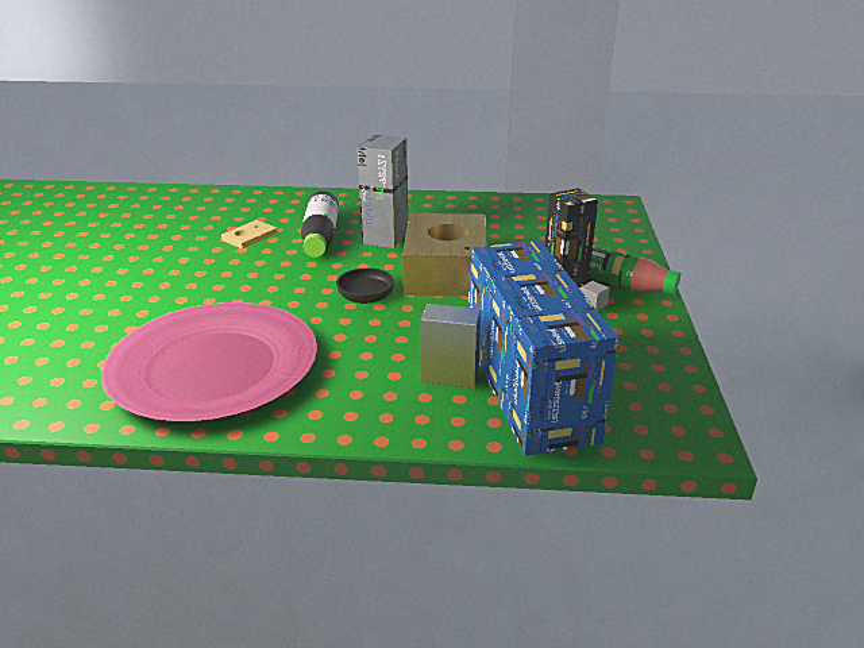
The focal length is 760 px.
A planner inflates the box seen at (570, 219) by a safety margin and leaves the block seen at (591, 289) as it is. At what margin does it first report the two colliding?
0.5 inches
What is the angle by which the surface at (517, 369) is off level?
90°
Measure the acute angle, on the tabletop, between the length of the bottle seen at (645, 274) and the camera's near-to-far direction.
59°
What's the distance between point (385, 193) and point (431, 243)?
5.0 inches
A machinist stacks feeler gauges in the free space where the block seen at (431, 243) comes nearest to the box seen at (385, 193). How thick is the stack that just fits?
0.9 inches
